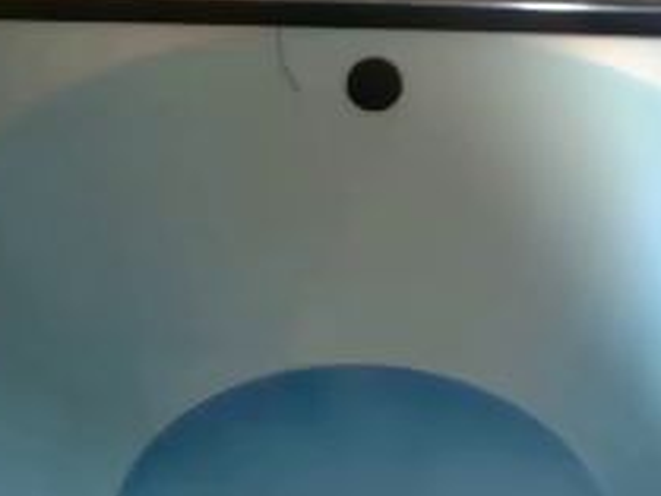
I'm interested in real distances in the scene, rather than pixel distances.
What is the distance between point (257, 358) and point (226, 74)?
0.066 feet

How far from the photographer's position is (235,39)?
6.2 centimetres

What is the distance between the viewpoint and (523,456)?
0.074 meters

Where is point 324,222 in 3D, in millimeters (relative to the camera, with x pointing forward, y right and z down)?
(67, 0, -2)

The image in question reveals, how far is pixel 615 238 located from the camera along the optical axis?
0.066 meters

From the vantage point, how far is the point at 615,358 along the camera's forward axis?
2.76 inches

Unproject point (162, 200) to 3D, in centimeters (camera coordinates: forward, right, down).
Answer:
(6.7, -1.1, -0.3)

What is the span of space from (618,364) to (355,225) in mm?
21

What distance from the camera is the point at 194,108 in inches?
2.53

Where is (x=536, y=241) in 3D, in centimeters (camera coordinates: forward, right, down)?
(6.7, 1.3, 0.0)

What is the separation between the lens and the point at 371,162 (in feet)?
0.213

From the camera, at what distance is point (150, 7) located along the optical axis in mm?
62

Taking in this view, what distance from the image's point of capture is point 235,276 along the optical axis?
0.069 metres

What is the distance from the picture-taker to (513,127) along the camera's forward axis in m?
0.063

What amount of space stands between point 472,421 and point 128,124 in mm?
31

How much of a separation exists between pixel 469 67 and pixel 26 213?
0.099 feet

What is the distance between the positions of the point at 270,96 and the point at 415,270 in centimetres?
1.5

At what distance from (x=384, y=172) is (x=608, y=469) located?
2.8 cm
